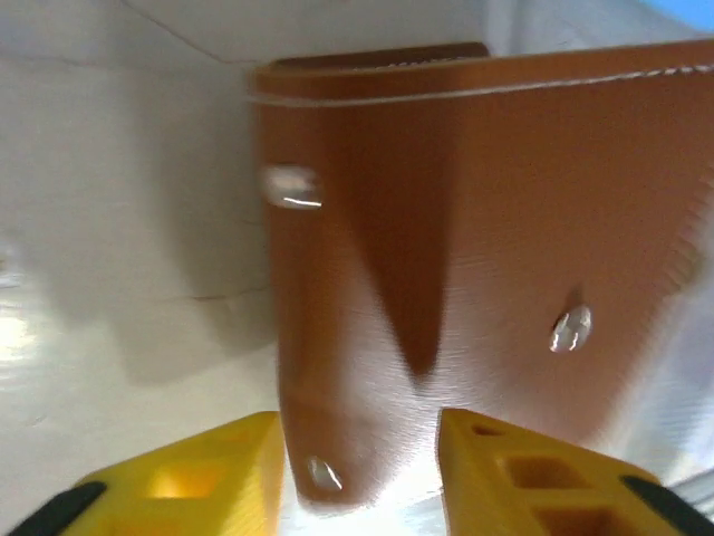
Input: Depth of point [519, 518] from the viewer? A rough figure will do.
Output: 5 cm
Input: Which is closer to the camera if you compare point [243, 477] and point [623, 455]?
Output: point [243, 477]
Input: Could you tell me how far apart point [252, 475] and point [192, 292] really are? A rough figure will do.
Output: 4 cm
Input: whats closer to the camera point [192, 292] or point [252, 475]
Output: point [252, 475]
